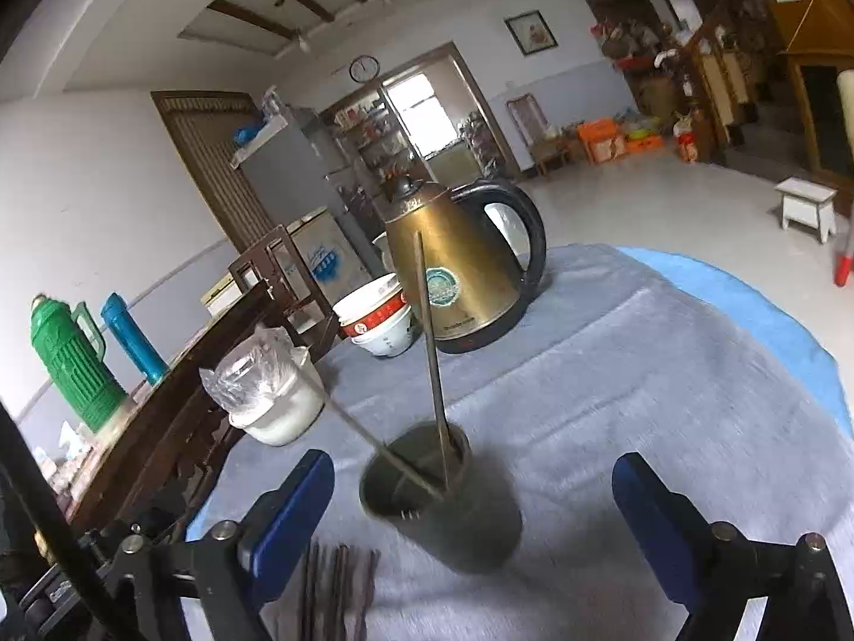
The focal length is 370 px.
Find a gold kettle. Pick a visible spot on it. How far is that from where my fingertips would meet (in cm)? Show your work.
Where the fingertips would meet: pixel (472, 449), depth ~ 12.9 cm
Gold kettle: pixel (481, 292), depth ~ 45.6 cm
Forward = object depth - fingertip depth = 45.6 - 12.9 = 32.7 cm
Right of the fingertips ~ 1.4 cm
Down from the fingertips ~ -10.6 cm
Straight-line distance = sqrt(forward**2 + right**2 + down**2) = sqrt(32.7**2 + 1.4**2 + (-10.6)**2) = 34.4 cm
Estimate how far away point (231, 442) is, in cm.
63.5
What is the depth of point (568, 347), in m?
0.403
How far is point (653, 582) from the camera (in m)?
0.176
